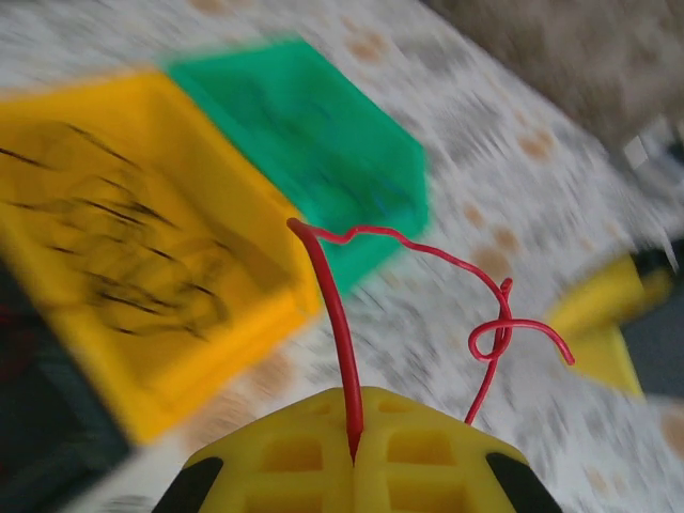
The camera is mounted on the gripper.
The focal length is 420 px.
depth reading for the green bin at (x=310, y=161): 354 mm
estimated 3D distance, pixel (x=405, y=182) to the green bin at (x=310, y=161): 94 mm
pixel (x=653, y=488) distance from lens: 299 mm
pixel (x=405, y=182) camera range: 302 mm
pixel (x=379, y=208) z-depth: 328 mm
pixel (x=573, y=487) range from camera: 279 mm
